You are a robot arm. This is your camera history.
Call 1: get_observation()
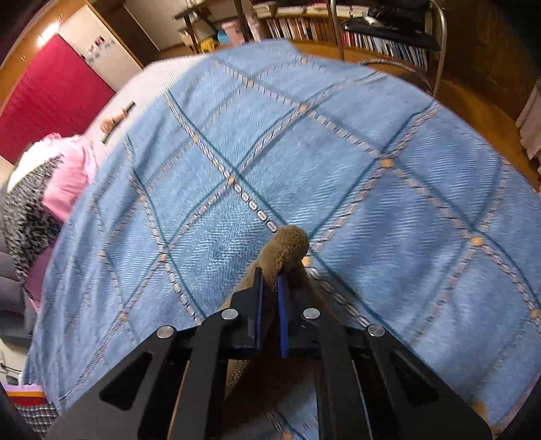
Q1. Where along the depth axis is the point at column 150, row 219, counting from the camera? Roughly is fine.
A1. 269 millimeters

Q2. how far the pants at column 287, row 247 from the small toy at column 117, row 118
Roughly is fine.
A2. 1403 millimeters

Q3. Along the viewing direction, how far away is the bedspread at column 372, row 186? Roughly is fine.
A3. 177 millimeters

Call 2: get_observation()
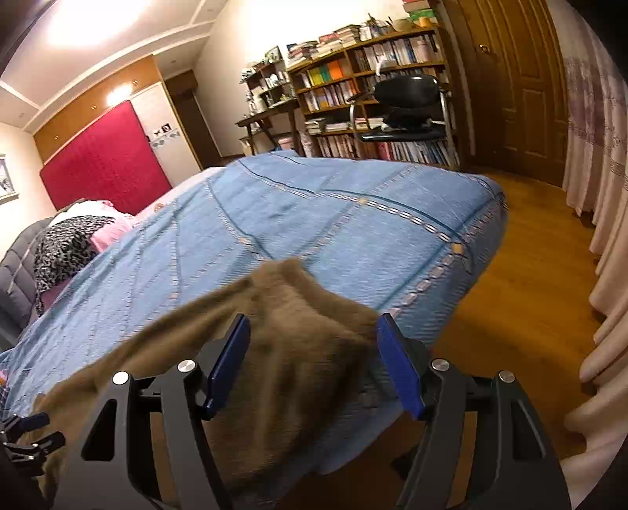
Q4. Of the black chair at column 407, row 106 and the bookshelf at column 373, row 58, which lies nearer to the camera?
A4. the black chair

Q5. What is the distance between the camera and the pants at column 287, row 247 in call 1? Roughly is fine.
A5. 117 millimeters

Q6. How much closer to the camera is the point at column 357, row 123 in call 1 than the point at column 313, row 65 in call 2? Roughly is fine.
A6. 1552 millimeters

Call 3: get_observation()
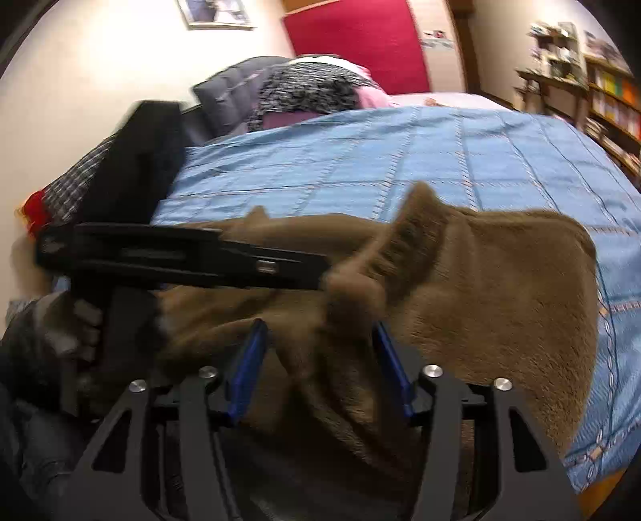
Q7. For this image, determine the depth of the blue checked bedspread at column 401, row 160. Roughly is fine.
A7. 398 millimeters

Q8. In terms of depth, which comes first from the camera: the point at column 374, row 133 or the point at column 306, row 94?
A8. the point at column 374, row 133

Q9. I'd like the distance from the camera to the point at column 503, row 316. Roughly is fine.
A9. 122 millimeters

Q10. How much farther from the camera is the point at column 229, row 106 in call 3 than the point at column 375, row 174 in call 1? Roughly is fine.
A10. 1135 millimeters

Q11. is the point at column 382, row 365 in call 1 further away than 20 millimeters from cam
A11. yes

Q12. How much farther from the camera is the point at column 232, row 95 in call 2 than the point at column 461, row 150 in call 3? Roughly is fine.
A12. 2981 millimeters

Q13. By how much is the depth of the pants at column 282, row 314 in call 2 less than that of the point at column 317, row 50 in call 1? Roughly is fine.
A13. 1087 millimeters

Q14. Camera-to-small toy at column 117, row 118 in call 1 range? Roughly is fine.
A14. 930 millimeters

